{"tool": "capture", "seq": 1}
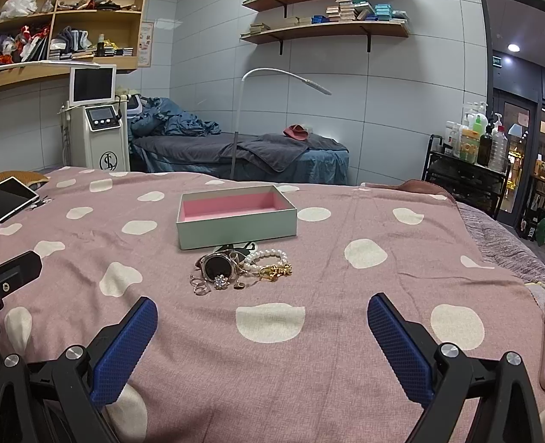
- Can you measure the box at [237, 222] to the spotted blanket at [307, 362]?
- The distance is about 26.1 cm.
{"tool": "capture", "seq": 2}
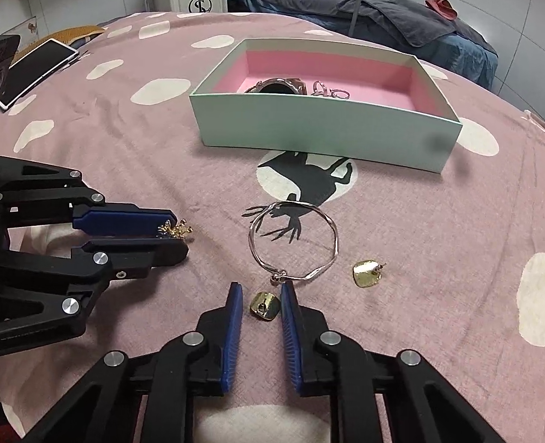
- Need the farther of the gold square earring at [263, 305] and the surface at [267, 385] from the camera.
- I think the gold square earring at [263, 305].
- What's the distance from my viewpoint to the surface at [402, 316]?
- I'd say 11.2 cm.
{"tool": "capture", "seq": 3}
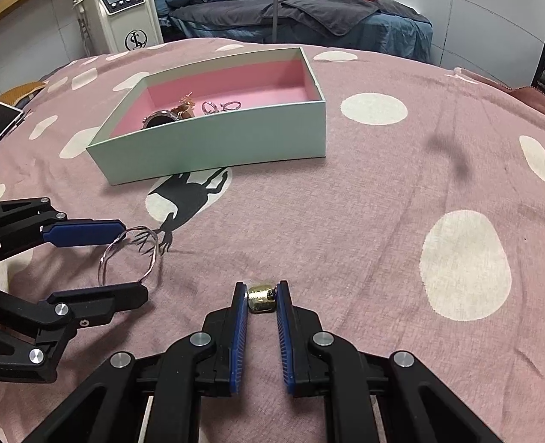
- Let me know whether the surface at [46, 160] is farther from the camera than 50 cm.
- No.
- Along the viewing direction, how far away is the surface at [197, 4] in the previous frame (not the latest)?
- I'd say 100.6 cm.
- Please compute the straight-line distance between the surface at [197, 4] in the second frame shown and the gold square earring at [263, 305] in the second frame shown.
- Around 154.5 cm.
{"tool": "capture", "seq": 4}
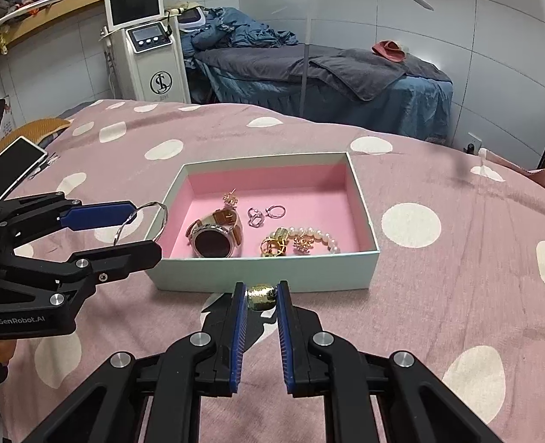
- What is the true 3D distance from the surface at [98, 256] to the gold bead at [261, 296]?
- Approximately 8.9 cm.
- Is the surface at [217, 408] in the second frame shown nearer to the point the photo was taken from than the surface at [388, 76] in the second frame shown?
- Yes.
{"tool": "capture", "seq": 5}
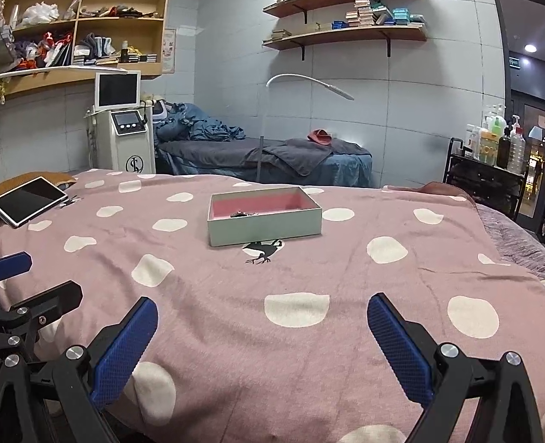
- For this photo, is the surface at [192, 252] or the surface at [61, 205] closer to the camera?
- The closer one is the surface at [192, 252].
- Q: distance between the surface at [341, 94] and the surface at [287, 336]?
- Just about 132.5 cm.
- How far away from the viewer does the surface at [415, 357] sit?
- I'd say 6.8 cm.
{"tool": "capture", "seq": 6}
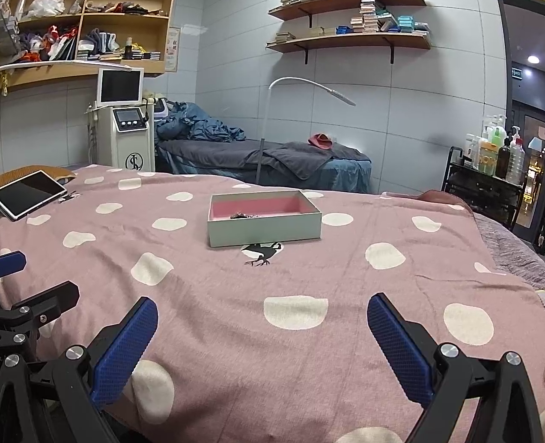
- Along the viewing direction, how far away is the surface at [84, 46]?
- Maybe 114.2 cm.
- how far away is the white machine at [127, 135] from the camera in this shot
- Roughly 142.2 cm from the viewpoint.
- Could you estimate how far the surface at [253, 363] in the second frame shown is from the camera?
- Depth: 10.3 cm.
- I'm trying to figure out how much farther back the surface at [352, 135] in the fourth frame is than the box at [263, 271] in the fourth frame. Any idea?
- About 23.0 cm further away.
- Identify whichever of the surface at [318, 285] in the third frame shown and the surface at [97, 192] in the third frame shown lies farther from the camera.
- It would be the surface at [97, 192] in the third frame shown.
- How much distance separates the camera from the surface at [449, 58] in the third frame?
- About 86.2 cm from the camera.
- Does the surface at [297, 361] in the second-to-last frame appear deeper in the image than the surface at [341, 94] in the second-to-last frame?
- No.
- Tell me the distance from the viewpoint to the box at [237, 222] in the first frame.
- The camera is 41.7 cm from the box at [237, 222] in the first frame.
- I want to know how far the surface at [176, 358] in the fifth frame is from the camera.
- Maybe 20.5 cm.
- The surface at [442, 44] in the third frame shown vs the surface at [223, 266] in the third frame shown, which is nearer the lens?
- That's the surface at [223, 266] in the third frame shown.
